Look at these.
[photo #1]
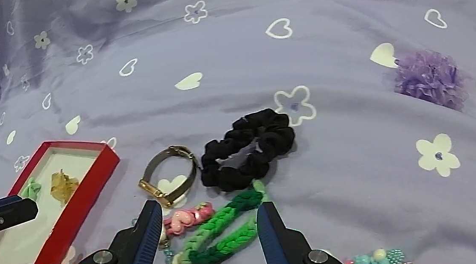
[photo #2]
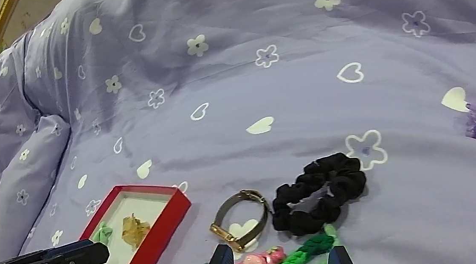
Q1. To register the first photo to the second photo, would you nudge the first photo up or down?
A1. down

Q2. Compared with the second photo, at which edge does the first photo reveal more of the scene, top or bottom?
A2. bottom

